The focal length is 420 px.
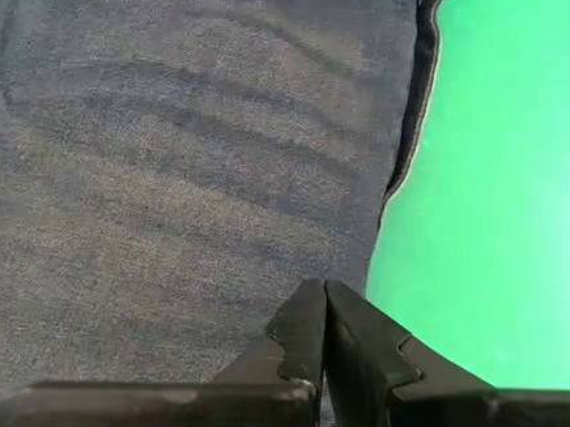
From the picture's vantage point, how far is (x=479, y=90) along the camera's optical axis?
270 mm

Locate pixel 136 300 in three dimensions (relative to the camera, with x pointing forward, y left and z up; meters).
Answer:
(0.187, 0.067, -0.039)

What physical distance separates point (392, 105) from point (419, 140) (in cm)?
3.8

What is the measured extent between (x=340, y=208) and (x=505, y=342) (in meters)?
0.119

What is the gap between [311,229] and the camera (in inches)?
8.05

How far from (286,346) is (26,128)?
183 mm

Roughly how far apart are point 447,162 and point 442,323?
94 millimetres

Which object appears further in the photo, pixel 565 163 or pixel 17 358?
pixel 565 163

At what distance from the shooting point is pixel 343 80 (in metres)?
0.226

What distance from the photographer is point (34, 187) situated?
0.622 feet

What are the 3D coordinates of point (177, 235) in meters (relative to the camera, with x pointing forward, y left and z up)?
(0.195, 0.050, -0.010)

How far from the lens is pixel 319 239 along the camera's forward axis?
8.03 inches

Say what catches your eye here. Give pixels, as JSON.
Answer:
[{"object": "denim", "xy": [149, 156]}]

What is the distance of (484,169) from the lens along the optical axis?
25.6 centimetres

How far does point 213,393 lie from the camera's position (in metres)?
0.034

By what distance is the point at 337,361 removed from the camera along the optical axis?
0.274 feet

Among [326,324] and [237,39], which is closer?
[326,324]
